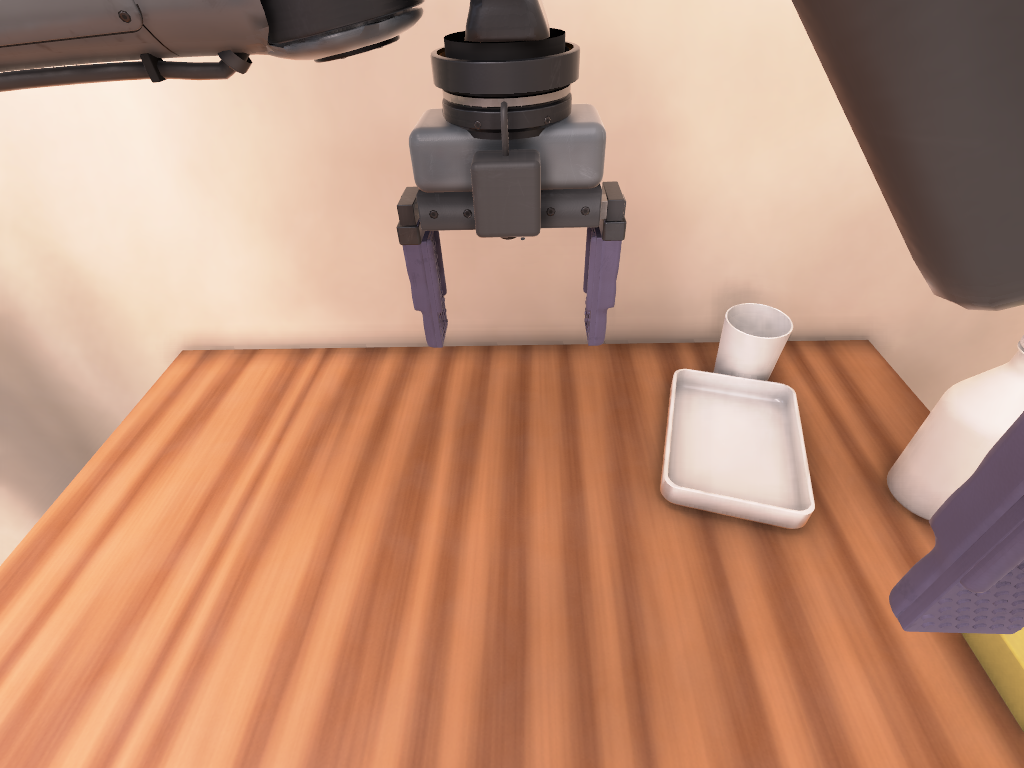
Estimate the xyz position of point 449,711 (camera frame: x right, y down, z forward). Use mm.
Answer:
(-44, 233, 360)

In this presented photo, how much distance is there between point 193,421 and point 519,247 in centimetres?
43.3

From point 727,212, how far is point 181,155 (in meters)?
0.589

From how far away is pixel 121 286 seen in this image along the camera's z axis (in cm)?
63.9

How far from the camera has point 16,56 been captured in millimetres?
209

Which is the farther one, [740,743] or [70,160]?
[70,160]

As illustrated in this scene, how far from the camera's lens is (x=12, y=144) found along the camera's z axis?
529 mm

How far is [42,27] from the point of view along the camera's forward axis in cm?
19.9

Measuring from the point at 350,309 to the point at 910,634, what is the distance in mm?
647

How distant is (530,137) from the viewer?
0.777 feet

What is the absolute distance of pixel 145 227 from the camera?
587 millimetres

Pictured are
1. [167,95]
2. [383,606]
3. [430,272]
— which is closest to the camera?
[430,272]

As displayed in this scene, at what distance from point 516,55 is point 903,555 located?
49.4cm

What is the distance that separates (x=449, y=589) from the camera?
0.428 m

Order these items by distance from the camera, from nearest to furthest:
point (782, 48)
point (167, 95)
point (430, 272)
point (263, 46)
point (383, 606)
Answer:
point (263, 46)
point (430, 272)
point (383, 606)
point (782, 48)
point (167, 95)

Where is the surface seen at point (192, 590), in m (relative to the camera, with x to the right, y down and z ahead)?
(-0.275, 0.177, 0.435)

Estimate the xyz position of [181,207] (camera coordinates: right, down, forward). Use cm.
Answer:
(-37.2, -19.9, 57.0)

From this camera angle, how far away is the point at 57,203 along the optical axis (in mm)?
570

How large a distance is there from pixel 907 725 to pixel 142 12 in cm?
57.9

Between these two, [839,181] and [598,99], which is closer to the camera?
[598,99]

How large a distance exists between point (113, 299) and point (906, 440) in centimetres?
95.2

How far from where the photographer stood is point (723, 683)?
36.7 cm

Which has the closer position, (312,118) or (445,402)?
(312,118)
